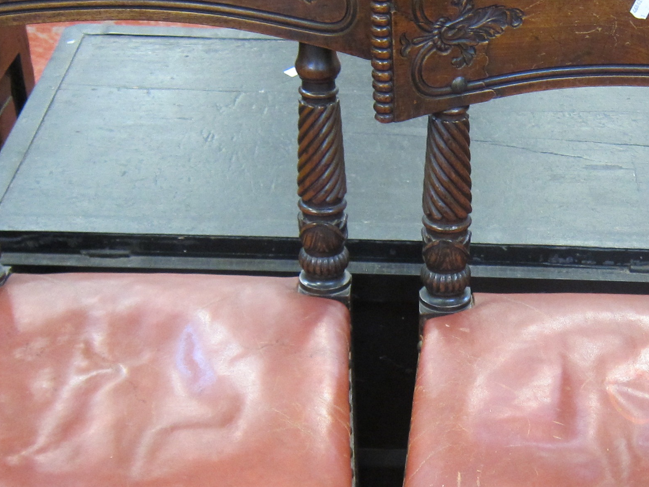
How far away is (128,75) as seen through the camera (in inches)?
82.5

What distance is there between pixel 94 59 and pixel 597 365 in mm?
1150

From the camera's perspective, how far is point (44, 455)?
1307 mm

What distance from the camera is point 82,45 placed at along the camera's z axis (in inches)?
86.2

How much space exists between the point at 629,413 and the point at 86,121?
1.07 metres

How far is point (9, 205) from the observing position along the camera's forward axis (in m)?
1.79

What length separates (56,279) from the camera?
1.59 meters

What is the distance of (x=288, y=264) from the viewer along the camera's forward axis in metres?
1.76

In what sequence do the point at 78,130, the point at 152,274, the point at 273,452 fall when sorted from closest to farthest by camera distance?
1. the point at 273,452
2. the point at 152,274
3. the point at 78,130

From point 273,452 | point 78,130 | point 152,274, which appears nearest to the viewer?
point 273,452

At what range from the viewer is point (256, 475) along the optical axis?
126cm

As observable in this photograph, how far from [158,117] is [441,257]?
27.6 inches

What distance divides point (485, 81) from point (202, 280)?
0.47 metres

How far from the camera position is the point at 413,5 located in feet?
4.32

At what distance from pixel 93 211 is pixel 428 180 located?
0.58 meters

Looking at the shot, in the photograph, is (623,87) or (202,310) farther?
(623,87)

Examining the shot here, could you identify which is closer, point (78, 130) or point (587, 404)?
point (587, 404)

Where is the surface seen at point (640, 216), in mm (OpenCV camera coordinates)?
(482, -43, 1722)

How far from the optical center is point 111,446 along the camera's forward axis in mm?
1315

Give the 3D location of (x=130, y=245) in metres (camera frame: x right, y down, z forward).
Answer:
(-0.28, 0.01, 1.76)

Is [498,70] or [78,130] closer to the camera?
[498,70]

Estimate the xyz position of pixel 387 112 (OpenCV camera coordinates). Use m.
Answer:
(0.08, -0.15, 1.37)

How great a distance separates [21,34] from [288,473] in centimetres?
135
